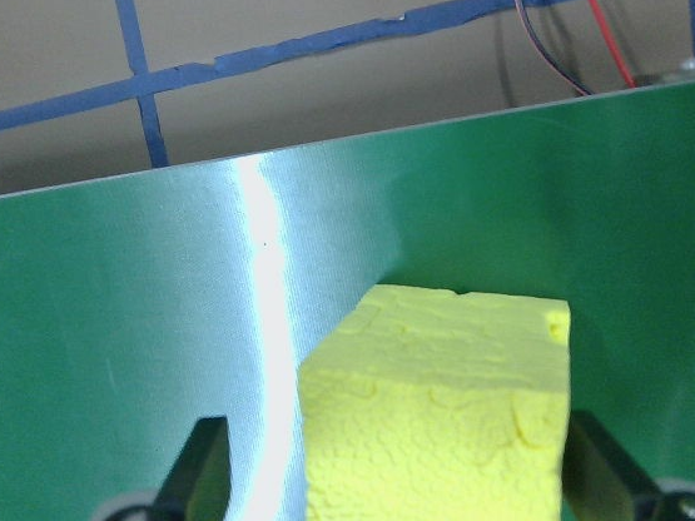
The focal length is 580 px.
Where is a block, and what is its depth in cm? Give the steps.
Pixel: (437, 408)
Edges: (299, 403), (569, 403)
Apparent size = 569 - 299 = 270 px
True size ≈ 6.0 cm
Depth = focal length * true size / apparent size = 580 * 6.0 / 270 = 12.9 cm
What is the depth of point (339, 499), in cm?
13.8
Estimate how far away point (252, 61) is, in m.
0.258
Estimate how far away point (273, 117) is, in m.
0.261
